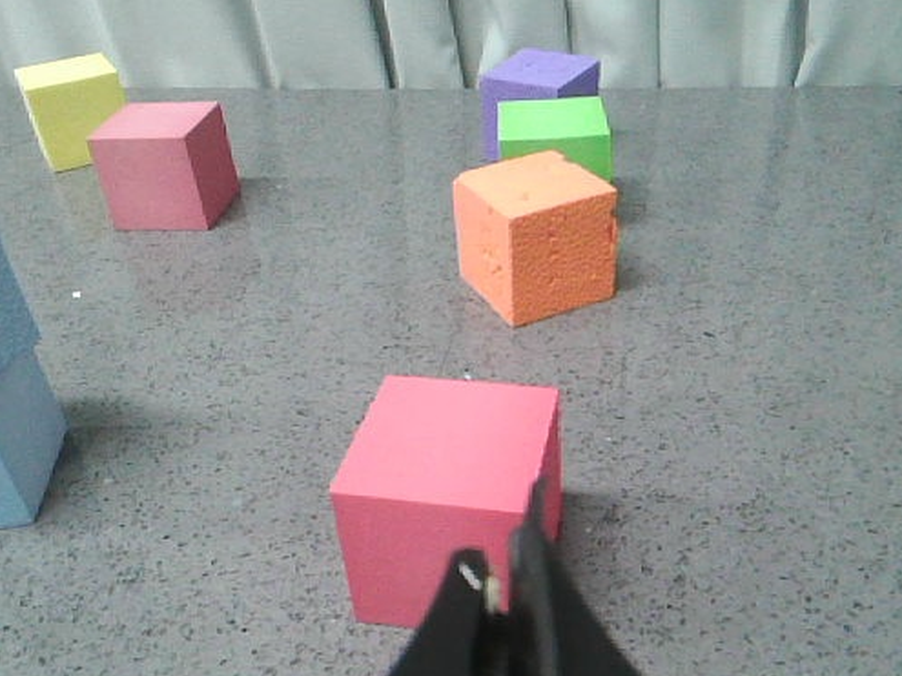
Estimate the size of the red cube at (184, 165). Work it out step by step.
Real size ≈ 8.3 cm
Endpoints: (95, 165), (234, 165)
Size in the image = 234 − 95 = 139 px
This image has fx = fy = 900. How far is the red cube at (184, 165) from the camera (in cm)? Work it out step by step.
Depth = focal length × real size ÷ size in the image = 900 × 8.3 ÷ 139 = 53.7 cm
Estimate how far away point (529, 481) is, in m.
0.268
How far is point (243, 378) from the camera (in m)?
0.424
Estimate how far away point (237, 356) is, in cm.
44.0
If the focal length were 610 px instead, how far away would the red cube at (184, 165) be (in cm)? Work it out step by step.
Depth = focal length × real size ÷ size in the image = 610 × 8.3 ÷ 139 = 36.4 cm
